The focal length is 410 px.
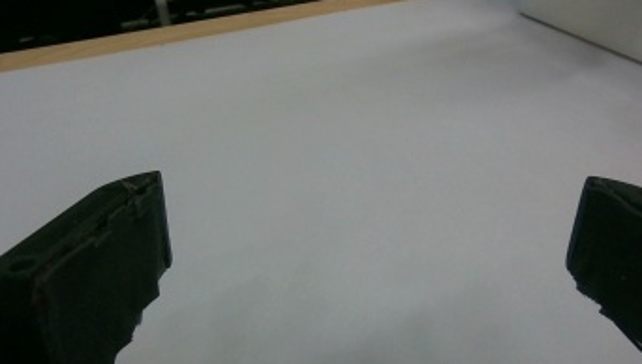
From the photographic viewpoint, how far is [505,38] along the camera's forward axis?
403 mm

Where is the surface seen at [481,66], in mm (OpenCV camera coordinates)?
(142, -102, 356)

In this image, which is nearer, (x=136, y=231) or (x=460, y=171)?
(x=136, y=231)

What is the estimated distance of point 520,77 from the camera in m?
0.340

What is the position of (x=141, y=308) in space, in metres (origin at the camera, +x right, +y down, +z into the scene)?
(-0.035, 0.025, 0.080)

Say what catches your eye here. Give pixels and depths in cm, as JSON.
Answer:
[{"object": "white box", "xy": [627, 6], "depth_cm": 35.1}]

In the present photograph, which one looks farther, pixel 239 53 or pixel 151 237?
pixel 239 53

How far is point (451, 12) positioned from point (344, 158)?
299 millimetres

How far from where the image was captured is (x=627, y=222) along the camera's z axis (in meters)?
0.074

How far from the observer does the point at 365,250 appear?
0.203 meters

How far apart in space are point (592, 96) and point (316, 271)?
0.904 ft

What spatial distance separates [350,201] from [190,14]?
211.0 cm

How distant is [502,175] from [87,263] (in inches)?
9.21

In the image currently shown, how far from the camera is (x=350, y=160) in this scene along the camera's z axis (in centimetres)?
25.6

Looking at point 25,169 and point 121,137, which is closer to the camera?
point 25,169

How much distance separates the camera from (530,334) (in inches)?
6.70

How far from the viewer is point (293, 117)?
0.292 meters

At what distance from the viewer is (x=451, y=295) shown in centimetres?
18.4
